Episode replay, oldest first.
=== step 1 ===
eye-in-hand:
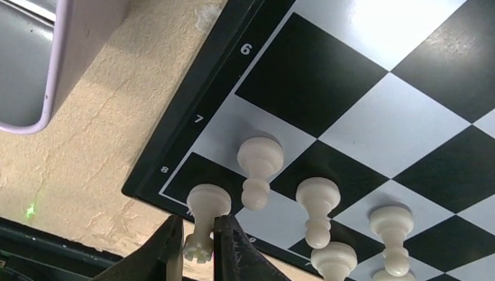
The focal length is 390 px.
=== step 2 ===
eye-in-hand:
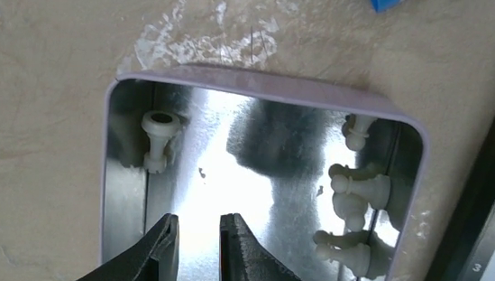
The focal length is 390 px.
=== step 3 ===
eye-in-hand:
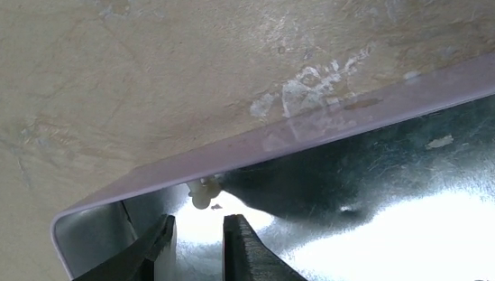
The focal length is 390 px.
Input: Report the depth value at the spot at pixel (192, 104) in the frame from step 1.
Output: 12.5 centimetres
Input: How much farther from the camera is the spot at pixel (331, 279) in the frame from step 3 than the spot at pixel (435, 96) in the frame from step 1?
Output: 5.4 centimetres
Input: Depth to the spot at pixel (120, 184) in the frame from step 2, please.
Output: 16.3 centimetres
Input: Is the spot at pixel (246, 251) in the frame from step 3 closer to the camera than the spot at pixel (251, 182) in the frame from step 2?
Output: yes
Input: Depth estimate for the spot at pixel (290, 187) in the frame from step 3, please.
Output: 16.1 centimetres
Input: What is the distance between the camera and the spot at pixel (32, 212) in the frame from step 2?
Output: 21.9 centimetres
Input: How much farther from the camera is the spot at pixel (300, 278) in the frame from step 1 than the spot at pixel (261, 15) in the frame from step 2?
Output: 4.0 centimetres
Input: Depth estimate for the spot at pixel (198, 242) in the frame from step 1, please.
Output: 13.4 centimetres
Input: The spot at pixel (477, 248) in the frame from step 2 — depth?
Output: 16.6 centimetres
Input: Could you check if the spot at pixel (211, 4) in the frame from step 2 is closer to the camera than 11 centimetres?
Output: no
